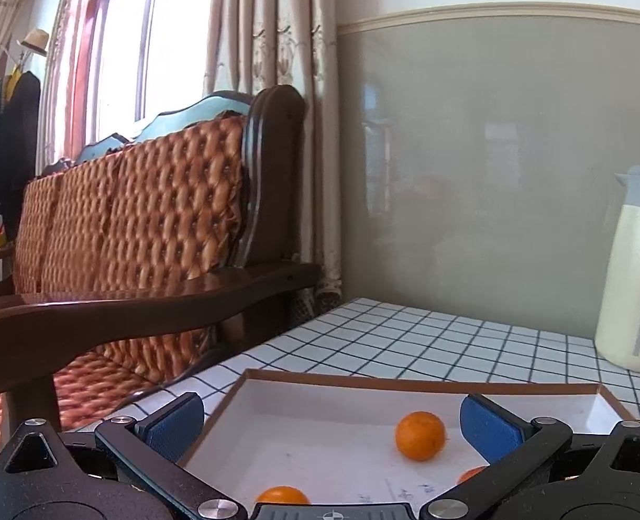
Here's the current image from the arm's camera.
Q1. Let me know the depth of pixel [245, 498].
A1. roughly 0.228 m

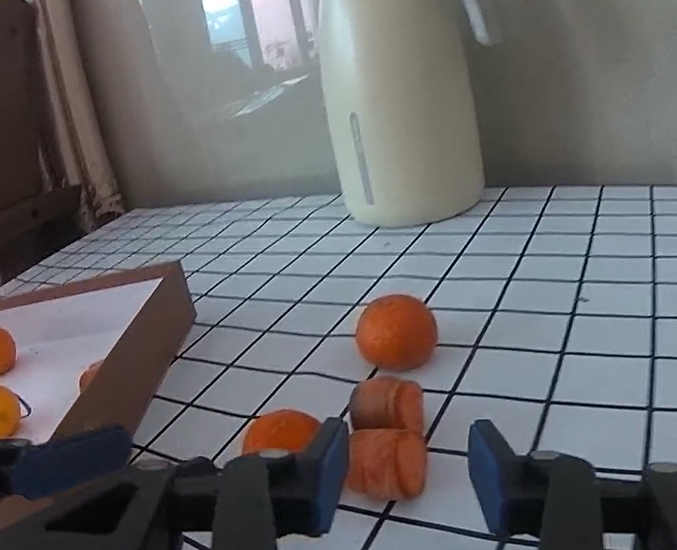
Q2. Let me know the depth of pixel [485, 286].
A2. roughly 0.350 m

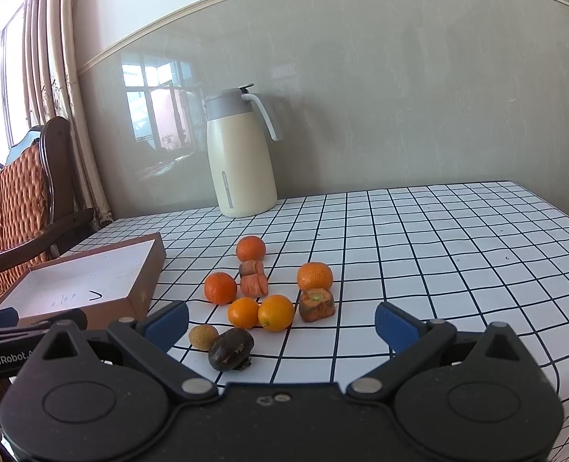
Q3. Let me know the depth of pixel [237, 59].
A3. roughly 0.610 m

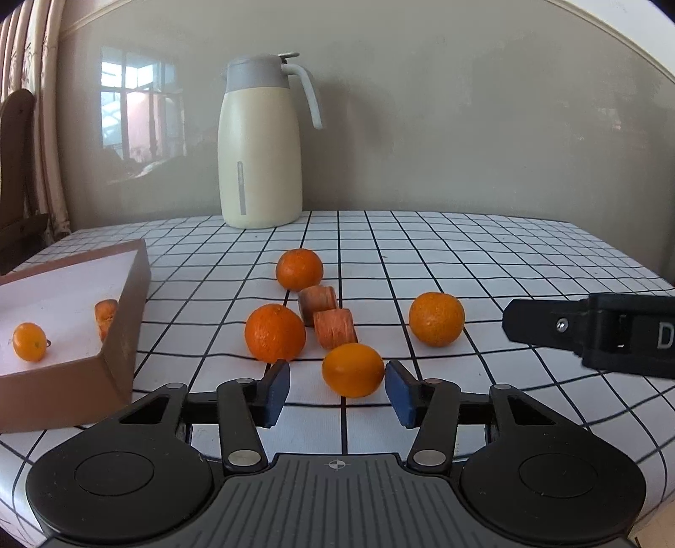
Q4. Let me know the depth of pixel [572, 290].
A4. roughly 0.281 m

